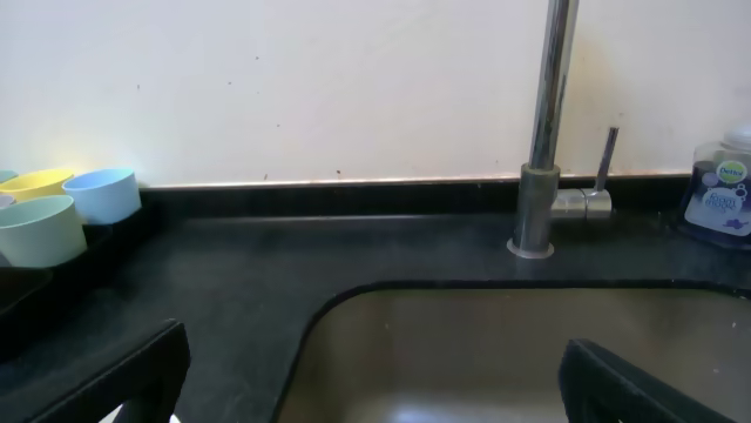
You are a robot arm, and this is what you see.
[request] For someone standing across from the camera and looking straight back at it, is the teal cup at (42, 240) to the left or right of the tap?
[reply] right
[request] After a horizontal flip of the image, would the tap sit on the left side of the teal cup?
[reply] yes
